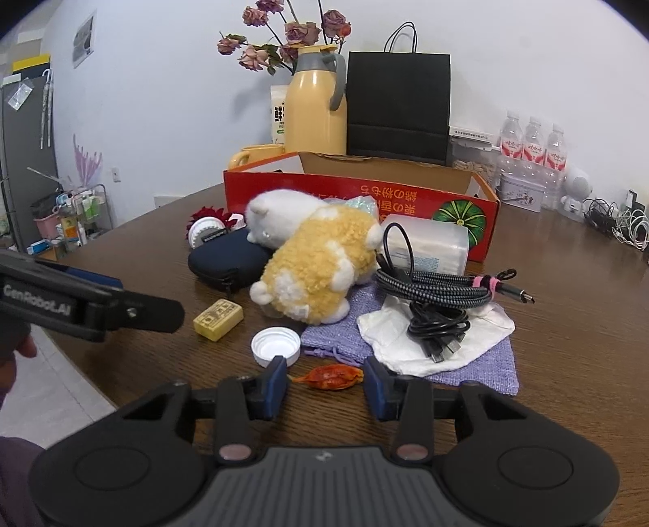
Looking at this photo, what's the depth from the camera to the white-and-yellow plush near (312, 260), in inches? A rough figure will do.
about 7 in
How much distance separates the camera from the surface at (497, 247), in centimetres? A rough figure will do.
about 34 cm
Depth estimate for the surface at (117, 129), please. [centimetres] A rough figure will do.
about 112 cm
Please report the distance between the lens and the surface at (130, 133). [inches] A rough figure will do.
about 44 in
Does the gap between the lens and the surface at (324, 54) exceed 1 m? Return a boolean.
false
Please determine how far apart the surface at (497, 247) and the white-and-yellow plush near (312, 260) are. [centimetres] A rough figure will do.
about 29 cm
